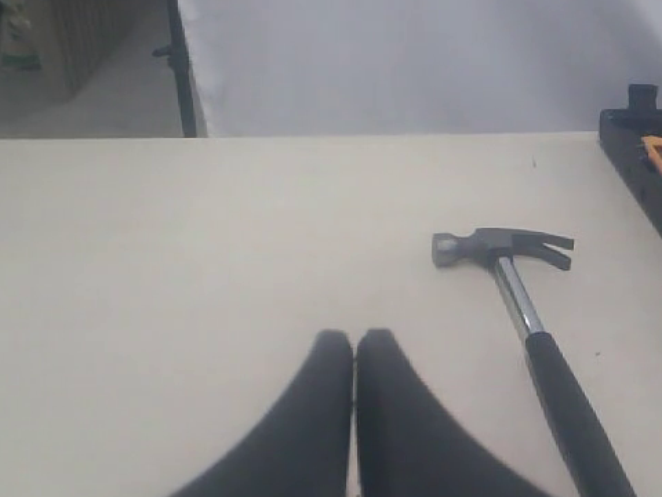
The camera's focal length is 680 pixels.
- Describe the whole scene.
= A claw hammer with a dark grip and a shiny metal neck lies on a pale tabletop. Two dark gripper fingers reach in from the bottom, and part of a black object with an orange piece shows at the right edge. Behind the table are a whitish sheet-like surface, a dark upright pole and a grey floor.
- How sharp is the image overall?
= It is somewhat soft and hazy, with the gripper fingers noticeably blurred.
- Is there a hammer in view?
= Yes, a claw hammer is lying on the right side of the table.
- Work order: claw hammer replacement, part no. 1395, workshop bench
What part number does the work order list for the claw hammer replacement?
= Part no. 1395
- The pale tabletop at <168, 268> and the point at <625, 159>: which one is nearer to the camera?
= pale tabletop
